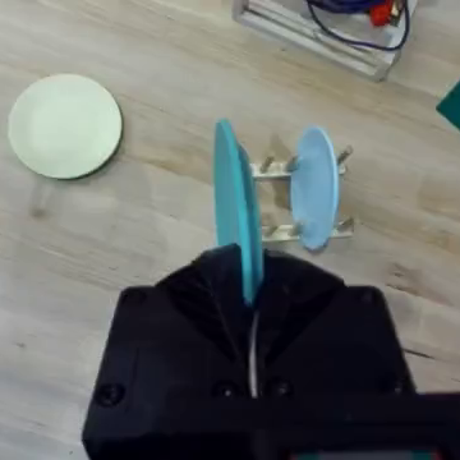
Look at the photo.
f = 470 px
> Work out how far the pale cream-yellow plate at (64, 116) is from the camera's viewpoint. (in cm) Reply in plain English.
The estimated depth of the pale cream-yellow plate at (64, 116) from the camera is 49.2 cm.
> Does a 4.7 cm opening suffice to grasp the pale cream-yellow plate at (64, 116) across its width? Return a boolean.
false
